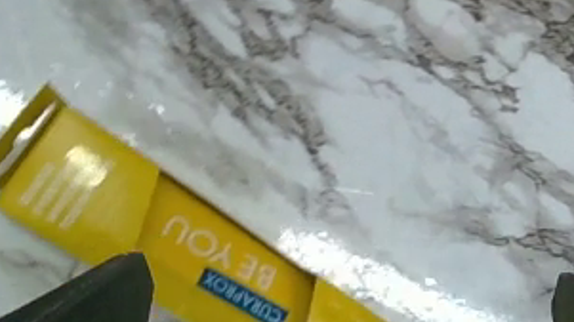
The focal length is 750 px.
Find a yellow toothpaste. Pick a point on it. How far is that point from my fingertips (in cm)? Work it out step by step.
Where the fingertips would meet: pixel (344, 295), depth ~ 14.9 cm
Yellow toothpaste: pixel (69, 181), depth ~ 22.2 cm
Ahead = object depth - fingertip depth = 22.2 - 14.9 = 7.3 cm
Right of the fingertips ~ -8.5 cm
Down from the fingertips ~ -2.5 cm
Total distance = sqrt(ahead**2 + right**2 + down**2) = sqrt(7.3**2 + (-8.5)**2 + (-2.5)**2) = 11.5 cm
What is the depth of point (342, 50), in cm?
29.3
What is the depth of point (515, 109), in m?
0.322
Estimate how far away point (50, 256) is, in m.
0.251
